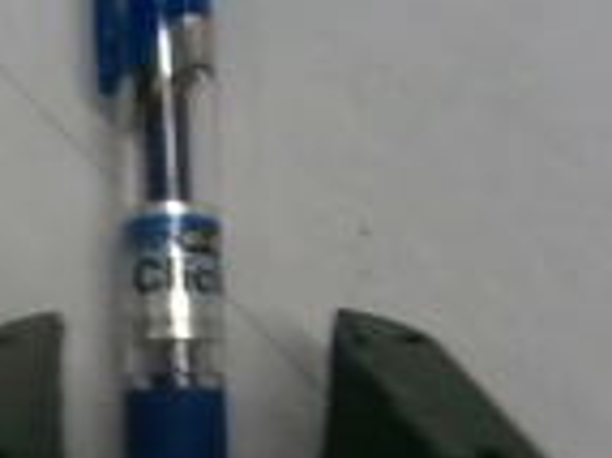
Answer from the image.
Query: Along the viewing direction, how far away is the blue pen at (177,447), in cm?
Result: 9.9cm.
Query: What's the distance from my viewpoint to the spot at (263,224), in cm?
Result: The camera is 11.8cm from the spot at (263,224).
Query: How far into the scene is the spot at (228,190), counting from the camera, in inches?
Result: About 4.7in from the camera.
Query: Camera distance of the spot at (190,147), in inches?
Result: I'd say 4.3in.
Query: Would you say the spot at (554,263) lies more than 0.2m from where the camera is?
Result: No
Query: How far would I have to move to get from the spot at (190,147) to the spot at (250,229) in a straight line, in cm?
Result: I'd say 1.4cm.
